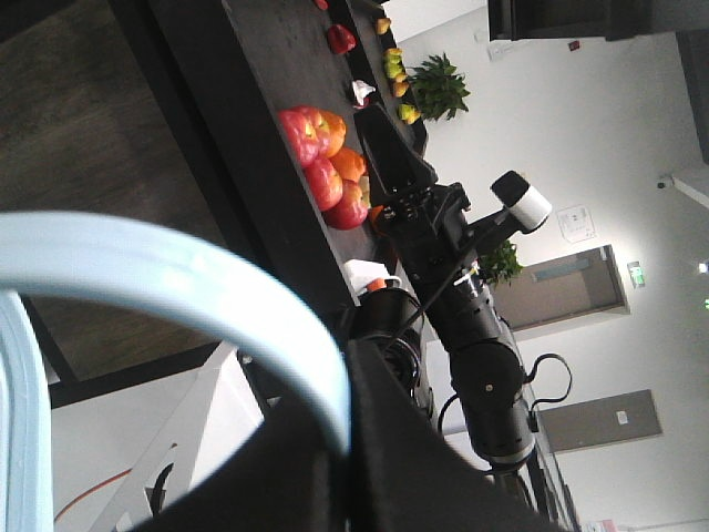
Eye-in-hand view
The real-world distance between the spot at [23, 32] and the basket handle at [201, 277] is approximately one hundred centimetres.
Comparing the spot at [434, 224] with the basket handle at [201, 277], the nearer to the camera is the basket handle at [201, 277].
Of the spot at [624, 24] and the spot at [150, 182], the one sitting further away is the spot at [150, 182].
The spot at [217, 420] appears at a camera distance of sixty centimetres.
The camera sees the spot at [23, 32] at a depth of eighty-eight centimetres.
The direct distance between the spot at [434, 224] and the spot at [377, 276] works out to sixty centimetres.
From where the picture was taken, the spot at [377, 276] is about one hundred three centimetres away.
